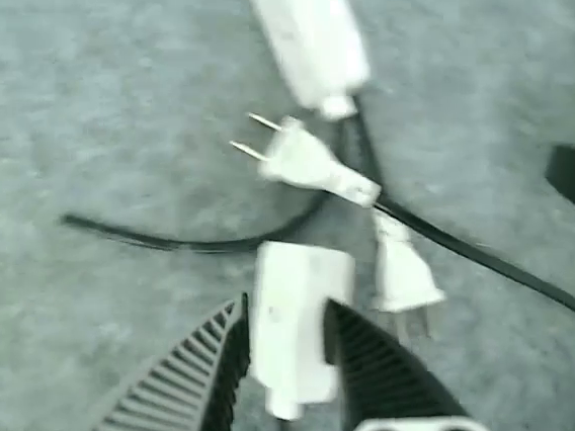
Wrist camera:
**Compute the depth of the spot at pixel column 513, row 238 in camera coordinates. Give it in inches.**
7.7 inches

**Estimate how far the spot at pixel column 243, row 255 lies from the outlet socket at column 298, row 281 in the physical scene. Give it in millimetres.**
35 millimetres

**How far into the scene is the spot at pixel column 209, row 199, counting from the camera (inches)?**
6.7 inches

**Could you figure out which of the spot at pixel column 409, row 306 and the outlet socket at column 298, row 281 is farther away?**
The spot at pixel column 409, row 306

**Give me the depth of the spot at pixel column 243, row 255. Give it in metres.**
0.170 metres

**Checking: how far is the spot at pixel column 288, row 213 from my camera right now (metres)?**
0.176 metres

